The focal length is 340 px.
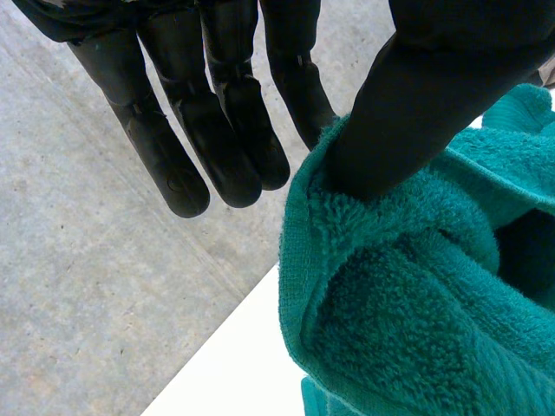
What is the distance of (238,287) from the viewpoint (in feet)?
2.218

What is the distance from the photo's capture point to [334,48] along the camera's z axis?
0.871 meters

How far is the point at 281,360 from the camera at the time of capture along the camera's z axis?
41.4 centimetres

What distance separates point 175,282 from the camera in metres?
0.622

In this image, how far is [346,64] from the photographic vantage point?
0.884 m

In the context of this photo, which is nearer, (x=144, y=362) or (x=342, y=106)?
(x=144, y=362)

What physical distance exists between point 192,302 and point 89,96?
0.411 m

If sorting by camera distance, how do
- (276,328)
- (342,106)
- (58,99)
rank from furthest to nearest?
1. (342,106)
2. (58,99)
3. (276,328)

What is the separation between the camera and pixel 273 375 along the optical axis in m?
0.401

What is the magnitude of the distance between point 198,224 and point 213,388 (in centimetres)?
29.5

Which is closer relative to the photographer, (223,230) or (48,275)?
(48,275)

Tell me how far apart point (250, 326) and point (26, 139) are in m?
0.471

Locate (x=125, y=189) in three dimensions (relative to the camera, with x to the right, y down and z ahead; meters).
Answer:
(-0.271, -0.038, 0.601)

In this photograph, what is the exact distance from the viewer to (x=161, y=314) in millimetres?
604

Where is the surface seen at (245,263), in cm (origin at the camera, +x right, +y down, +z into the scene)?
(-6.6, 10.5, 68.9)

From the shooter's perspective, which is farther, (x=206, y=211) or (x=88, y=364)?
(x=206, y=211)

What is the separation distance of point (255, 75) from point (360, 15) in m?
0.404

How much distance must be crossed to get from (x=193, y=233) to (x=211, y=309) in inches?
5.85

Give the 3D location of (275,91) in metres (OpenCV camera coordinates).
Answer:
(-0.007, -0.272, 0.771)

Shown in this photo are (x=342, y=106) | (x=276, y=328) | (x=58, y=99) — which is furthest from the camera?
(x=342, y=106)

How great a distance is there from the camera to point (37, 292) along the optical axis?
0.524 metres

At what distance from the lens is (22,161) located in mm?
535

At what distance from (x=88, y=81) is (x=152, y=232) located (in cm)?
29.0
